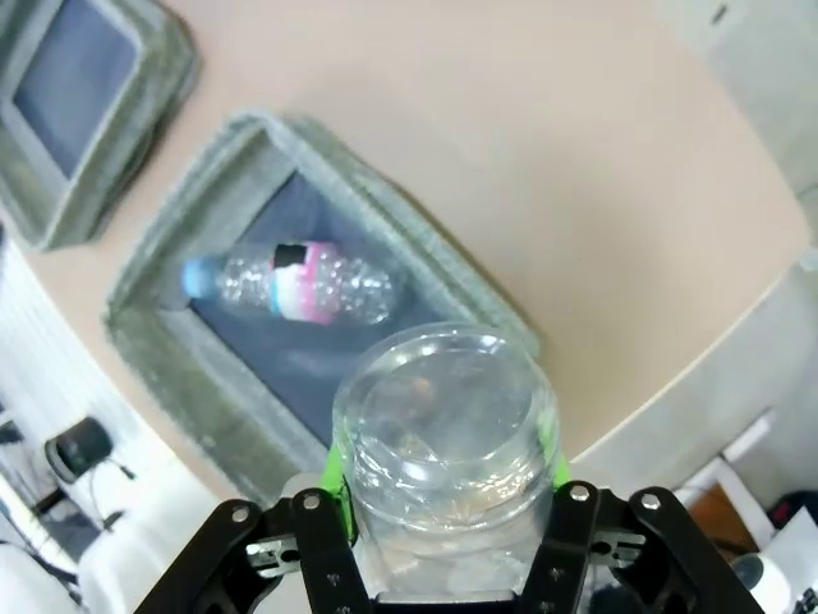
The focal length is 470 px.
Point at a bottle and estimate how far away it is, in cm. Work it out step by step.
Location: (304, 282)
Edge pixels: (285, 317), (295, 244)
Size in pixels = √((295 − 285)² + (317 − 244)²) = 74 px
Physical size ≈ 5.1 cm
Depth = focal length × physical size ÷ size in pixels = 470 × 5.1 ÷ 74 = 32.4 cm
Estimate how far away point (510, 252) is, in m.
0.33
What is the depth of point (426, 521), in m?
0.10
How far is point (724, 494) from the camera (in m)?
1.17
